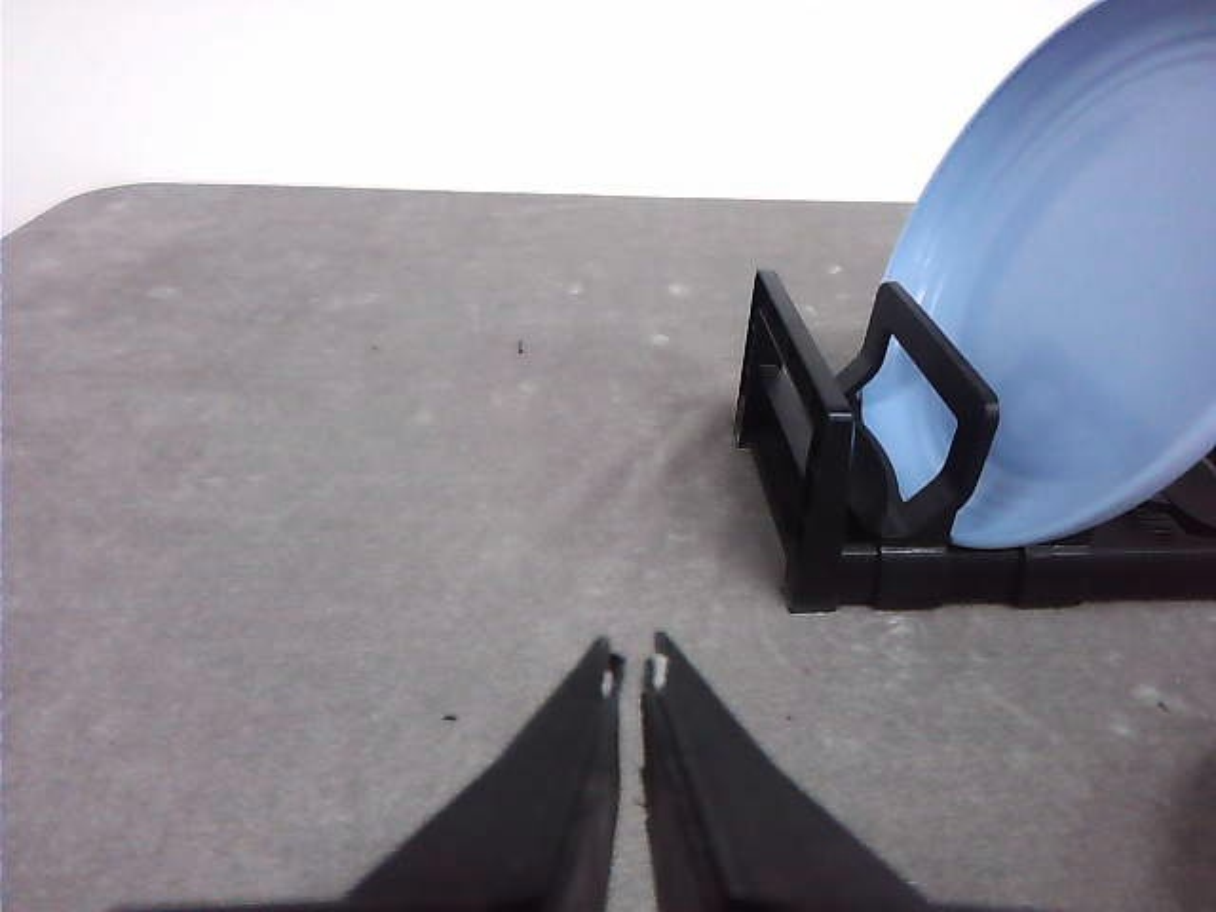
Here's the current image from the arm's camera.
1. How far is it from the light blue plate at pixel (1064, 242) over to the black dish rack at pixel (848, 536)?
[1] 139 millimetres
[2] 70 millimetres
[1]
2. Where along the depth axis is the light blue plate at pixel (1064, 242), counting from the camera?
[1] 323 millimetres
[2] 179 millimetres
[1]
